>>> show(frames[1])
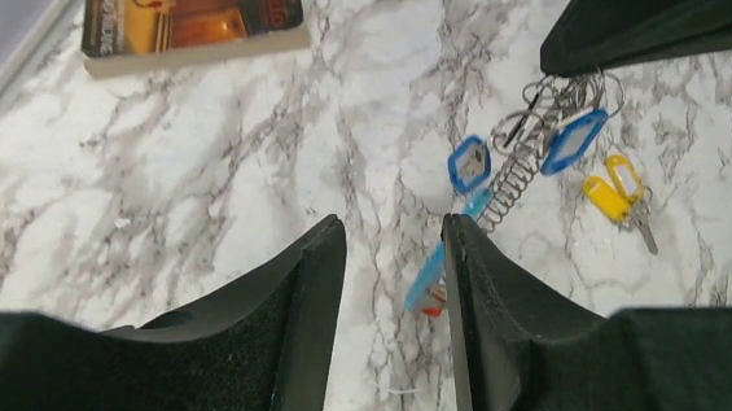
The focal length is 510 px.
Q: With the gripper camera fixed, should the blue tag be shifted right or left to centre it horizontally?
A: Left
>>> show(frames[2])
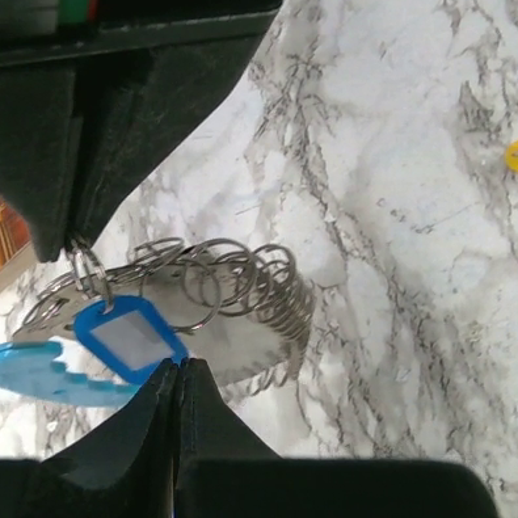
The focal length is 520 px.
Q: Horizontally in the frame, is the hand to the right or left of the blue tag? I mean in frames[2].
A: Right
